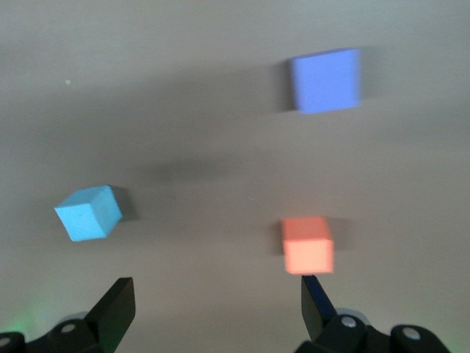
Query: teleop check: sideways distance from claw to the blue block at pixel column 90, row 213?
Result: 20.3 cm to the left
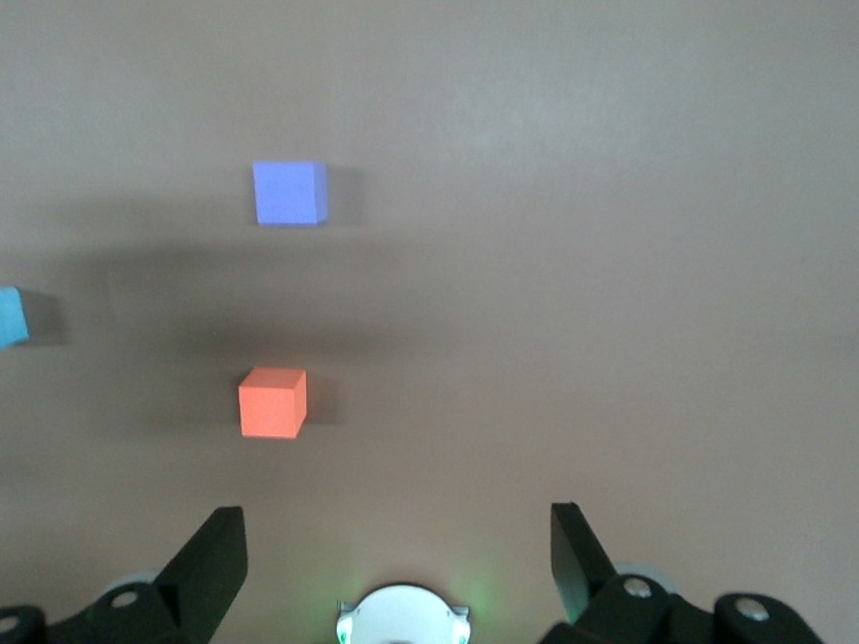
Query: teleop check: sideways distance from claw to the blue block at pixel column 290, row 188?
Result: 12.5 cm to the left
